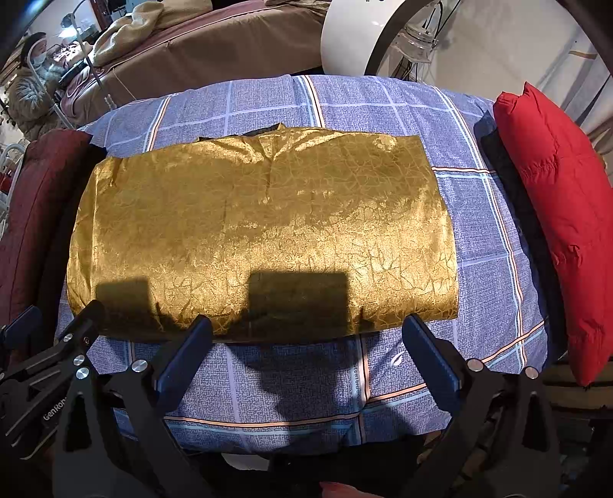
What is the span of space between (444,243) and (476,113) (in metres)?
0.414

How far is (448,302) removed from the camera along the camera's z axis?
223mm

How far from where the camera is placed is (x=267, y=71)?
957 mm

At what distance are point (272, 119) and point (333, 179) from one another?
197 mm

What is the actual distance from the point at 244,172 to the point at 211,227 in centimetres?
8.3

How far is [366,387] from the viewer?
0.792 feet

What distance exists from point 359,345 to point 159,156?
365 millimetres

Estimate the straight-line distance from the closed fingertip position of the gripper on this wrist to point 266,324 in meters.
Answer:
0.091

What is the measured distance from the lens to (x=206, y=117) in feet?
1.163

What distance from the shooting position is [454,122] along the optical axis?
1.200 ft

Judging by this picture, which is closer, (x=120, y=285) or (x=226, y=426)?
(x=120, y=285)

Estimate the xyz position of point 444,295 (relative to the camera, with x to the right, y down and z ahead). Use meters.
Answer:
(0.152, 0.052, 0.222)

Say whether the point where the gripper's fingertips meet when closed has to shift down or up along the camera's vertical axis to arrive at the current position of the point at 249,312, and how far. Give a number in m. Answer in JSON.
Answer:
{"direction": "down", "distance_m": 0.022}

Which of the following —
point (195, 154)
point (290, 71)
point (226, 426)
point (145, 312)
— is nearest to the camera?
point (145, 312)

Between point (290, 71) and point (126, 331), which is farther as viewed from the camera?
point (290, 71)

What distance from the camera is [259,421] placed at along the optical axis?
0.223 metres

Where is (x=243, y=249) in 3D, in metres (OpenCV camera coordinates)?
(-0.057, 0.001, 0.213)

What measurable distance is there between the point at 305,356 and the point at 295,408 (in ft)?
0.224

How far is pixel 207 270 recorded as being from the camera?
0.206m

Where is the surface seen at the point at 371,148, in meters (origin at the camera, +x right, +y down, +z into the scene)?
(0.089, -0.134, 0.288)

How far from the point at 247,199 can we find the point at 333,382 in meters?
0.228

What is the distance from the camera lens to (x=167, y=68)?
0.673 metres

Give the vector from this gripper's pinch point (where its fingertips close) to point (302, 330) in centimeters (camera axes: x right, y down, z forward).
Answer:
(-0.4, 4.0, 8.0)

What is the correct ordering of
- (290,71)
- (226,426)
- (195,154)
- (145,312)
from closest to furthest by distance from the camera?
(145,312) → (226,426) → (195,154) → (290,71)

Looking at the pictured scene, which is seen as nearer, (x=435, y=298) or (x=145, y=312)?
(x=145, y=312)

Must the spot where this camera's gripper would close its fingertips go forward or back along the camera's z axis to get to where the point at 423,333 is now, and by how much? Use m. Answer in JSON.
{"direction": "back", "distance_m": 0.043}

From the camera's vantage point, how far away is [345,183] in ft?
0.803
